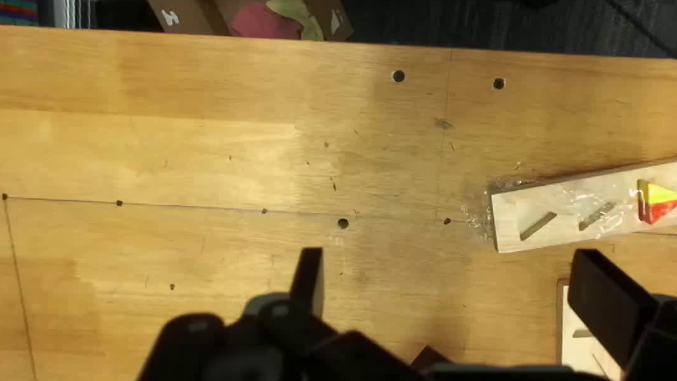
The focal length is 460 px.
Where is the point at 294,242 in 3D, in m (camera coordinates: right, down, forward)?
(-0.038, 0.046, 0.409)

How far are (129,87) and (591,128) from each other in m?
0.38

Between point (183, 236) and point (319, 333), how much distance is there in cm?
34.0

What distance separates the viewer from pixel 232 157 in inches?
15.61

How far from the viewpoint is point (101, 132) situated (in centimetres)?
40.1

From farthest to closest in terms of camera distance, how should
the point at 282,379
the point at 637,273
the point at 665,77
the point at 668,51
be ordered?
the point at 668,51
the point at 637,273
the point at 665,77
the point at 282,379

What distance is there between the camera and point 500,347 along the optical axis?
417mm

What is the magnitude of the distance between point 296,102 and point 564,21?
98.6 cm

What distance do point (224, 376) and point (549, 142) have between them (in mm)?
342

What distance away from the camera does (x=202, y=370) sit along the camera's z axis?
0.09 m

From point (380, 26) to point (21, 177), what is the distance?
911 millimetres

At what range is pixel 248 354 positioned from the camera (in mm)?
111

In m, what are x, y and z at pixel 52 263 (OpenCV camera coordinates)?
(-0.258, 0.066, 0.431)

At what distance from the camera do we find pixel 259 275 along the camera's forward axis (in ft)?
1.37

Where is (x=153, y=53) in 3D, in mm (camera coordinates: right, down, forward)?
(-149, -110, 383)

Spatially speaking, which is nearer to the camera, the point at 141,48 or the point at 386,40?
the point at 141,48

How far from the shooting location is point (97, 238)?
0.42 metres

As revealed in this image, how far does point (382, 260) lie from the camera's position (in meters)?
0.41

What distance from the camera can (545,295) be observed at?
15.87 inches

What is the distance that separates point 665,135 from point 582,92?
78mm

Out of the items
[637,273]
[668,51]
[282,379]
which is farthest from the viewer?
[668,51]

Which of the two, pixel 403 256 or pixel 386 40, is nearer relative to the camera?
pixel 403 256
